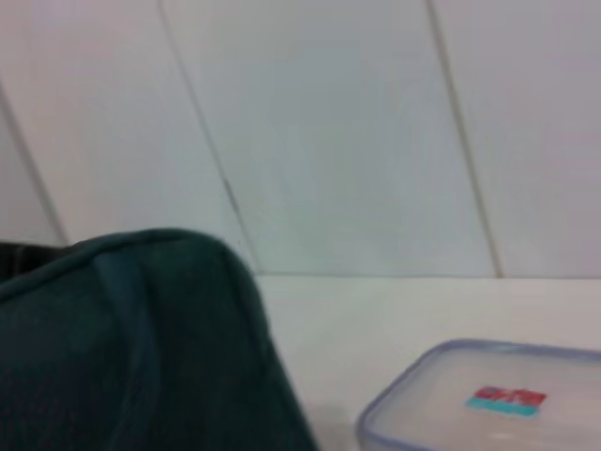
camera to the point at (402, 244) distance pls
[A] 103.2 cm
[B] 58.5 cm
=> B
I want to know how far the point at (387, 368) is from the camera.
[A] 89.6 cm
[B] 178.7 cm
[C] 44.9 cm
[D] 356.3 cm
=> C
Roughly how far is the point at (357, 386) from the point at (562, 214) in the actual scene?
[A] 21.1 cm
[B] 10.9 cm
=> A
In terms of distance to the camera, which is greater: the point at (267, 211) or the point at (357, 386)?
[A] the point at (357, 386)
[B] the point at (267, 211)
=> B
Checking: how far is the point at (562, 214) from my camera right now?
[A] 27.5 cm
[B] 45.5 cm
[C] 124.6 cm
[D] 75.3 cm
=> B
